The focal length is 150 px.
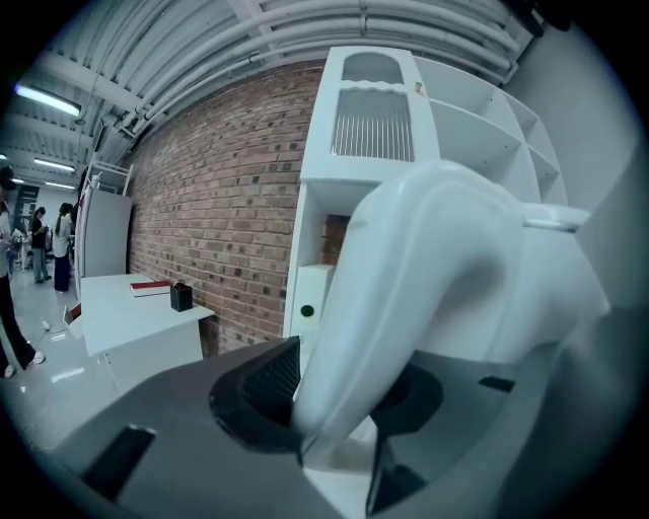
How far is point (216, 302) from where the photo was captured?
756 mm

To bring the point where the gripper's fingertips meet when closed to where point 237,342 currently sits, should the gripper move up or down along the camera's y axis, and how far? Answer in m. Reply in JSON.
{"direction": "down", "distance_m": 0.409}

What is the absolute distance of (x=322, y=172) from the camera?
11.92 inches

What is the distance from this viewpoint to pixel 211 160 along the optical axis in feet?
2.522

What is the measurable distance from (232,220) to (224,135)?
0.662 meters

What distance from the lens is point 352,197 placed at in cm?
37.5

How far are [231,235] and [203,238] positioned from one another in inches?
9.32

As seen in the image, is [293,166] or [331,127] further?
[293,166]

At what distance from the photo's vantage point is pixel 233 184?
2.393ft

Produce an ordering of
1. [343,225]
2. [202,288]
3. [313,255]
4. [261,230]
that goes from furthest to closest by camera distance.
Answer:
[202,288] > [261,230] > [343,225] > [313,255]

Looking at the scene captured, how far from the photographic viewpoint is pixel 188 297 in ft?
2.119

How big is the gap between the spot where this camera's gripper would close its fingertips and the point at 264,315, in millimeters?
701

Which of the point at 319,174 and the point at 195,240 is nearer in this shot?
the point at 319,174

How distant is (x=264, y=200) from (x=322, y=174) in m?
0.500

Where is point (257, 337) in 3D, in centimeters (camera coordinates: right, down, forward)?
(-35.1, 40.1, 71.2)

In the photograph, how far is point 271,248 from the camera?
688 mm

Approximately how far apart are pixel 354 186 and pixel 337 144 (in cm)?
11.2

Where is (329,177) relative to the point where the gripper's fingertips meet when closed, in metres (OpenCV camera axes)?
(0.001, -0.227, 0.191)

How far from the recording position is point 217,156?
0.759 meters

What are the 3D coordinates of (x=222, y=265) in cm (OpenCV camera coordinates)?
(-55.2, 2.7, 74.2)

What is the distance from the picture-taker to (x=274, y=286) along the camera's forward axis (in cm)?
68.8

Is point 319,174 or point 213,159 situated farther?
point 213,159

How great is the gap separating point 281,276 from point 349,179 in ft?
1.699

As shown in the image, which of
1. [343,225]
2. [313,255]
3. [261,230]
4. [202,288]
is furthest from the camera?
[202,288]

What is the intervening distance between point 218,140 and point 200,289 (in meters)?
0.999

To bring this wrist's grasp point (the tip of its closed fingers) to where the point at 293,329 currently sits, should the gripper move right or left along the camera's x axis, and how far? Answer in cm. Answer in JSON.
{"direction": "left", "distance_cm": 7.6}

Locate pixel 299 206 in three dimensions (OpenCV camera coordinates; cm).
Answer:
(-5.6, -12.0, 32.8)
